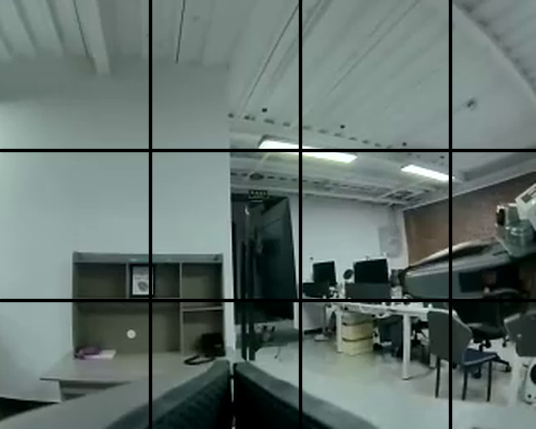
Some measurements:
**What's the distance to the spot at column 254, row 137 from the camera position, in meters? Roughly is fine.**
3.0

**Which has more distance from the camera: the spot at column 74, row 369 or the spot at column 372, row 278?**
spot at column 372, row 278

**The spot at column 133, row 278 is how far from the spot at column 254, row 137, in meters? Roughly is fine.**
2.2

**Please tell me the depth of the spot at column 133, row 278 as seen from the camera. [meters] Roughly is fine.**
1.4

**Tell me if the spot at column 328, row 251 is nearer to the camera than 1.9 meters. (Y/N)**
N

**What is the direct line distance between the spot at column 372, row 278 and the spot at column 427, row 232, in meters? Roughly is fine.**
3.0

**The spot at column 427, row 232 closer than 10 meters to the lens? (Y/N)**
Y

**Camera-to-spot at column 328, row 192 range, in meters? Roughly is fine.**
4.6

